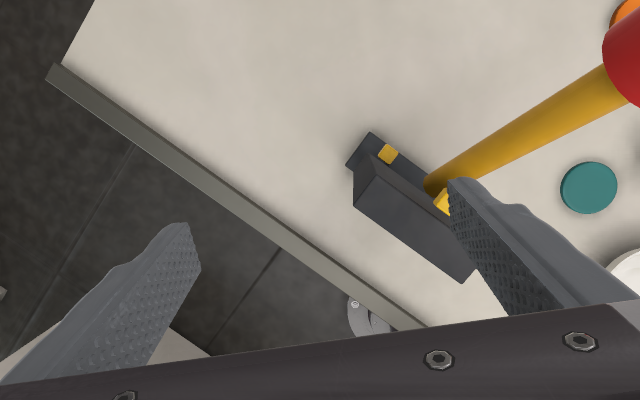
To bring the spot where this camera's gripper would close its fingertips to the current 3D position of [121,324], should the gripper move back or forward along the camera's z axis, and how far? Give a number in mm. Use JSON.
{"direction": "back", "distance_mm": 61}

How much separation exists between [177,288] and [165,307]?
0.042 feet

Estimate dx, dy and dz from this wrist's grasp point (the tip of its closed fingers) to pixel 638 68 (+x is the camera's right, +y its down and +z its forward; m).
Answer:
(0.144, -0.071, 0.009)

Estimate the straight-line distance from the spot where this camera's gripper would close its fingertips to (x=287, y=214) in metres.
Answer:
0.463

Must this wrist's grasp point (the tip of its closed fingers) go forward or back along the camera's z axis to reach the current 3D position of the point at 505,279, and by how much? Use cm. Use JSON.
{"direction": "back", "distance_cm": 6.3}

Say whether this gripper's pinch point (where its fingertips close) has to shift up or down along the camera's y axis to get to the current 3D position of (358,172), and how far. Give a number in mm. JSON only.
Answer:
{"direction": "up", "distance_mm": 45}

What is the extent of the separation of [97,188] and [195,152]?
1.031 meters

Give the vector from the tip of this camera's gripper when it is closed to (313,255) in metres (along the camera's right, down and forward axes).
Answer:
(-0.009, 0.071, 0.454)

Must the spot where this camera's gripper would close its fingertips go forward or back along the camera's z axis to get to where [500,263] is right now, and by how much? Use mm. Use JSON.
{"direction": "back", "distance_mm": 60}

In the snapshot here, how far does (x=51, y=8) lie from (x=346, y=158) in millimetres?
1309

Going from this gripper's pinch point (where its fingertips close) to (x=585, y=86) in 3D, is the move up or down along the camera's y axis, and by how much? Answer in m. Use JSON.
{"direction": "up", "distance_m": 0.073}

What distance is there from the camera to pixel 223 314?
60.59 inches

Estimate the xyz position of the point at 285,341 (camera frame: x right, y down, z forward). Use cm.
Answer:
(-12.4, 50.7, 154.0)

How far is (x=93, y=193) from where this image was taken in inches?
58.77

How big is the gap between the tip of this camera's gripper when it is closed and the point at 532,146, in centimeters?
18.1

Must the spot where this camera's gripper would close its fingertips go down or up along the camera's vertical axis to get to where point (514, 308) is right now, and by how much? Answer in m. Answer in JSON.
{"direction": "down", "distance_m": 0.018}

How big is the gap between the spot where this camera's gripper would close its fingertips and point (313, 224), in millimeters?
461

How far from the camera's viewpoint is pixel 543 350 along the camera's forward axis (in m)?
0.063

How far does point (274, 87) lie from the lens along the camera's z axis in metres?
0.613

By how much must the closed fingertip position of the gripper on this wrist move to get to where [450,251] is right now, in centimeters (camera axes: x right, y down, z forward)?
(11.3, 3.3, 18.7)
